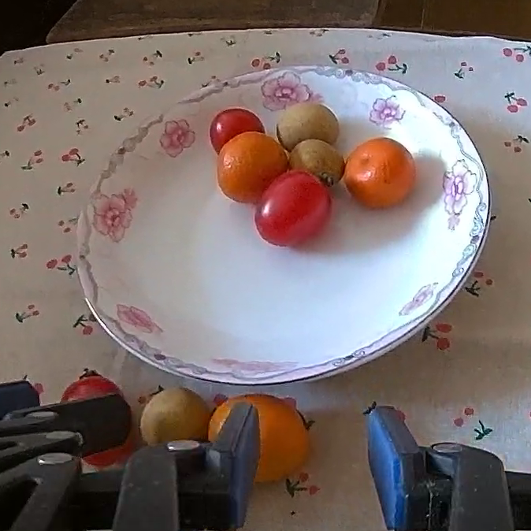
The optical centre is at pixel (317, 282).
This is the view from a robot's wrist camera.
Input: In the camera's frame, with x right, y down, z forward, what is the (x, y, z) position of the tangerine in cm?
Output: (-1.0, 5.2, 20.0)
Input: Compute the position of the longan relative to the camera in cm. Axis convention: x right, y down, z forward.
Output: (-5.1, 4.9, 21.1)
